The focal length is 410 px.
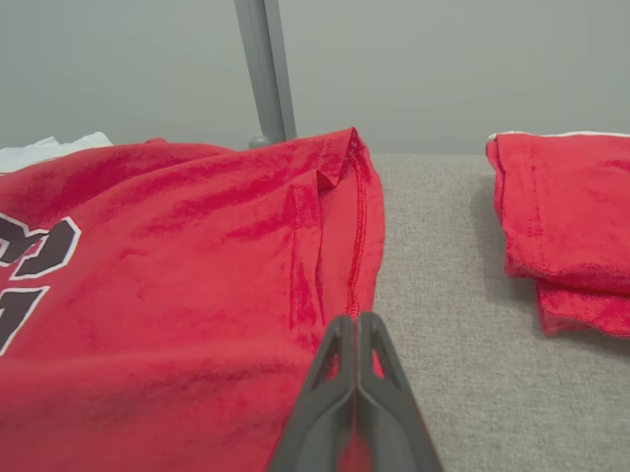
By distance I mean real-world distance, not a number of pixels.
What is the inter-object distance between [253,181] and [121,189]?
0.246 feet

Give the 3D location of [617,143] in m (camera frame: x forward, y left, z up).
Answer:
(0.214, -0.162, 0.050)

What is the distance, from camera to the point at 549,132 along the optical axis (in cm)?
54.3

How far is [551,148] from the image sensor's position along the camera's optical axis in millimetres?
212

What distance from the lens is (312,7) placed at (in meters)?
0.536

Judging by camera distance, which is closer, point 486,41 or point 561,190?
point 561,190

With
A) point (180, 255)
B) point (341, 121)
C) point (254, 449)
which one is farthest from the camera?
point (341, 121)

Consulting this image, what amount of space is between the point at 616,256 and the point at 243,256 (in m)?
0.167

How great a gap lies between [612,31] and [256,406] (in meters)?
0.573

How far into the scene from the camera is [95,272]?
20.6cm

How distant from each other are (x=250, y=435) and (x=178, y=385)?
27 millimetres

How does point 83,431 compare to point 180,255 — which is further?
point 180,255

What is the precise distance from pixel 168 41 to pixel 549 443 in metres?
0.657

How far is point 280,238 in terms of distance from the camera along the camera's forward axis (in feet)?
0.730

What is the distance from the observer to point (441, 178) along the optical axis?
292 mm

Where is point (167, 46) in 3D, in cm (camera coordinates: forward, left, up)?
(62.0, 20.4, 26.1)

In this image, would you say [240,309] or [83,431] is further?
[240,309]

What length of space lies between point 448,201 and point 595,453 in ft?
0.551

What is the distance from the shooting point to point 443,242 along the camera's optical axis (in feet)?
0.732

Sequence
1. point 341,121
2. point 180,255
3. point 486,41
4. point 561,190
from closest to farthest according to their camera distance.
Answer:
1. point 561,190
2. point 180,255
3. point 486,41
4. point 341,121

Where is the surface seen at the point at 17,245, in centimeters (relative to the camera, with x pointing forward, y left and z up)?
(23.5, 16.2, -0.6)

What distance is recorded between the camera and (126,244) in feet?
0.720

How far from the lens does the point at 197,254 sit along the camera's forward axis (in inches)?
8.48
